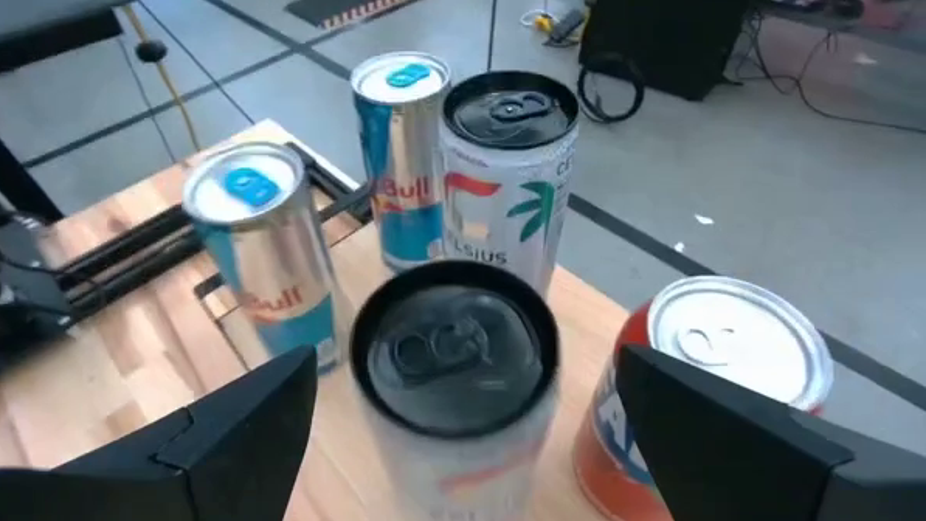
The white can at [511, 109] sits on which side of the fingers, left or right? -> right
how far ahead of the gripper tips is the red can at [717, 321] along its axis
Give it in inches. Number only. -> 2.2
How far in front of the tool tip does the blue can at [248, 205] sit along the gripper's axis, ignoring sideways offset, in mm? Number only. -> 106
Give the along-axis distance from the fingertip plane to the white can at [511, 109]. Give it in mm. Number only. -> 112
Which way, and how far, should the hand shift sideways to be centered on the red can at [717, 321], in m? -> right by 0.088
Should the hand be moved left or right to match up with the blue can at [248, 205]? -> left
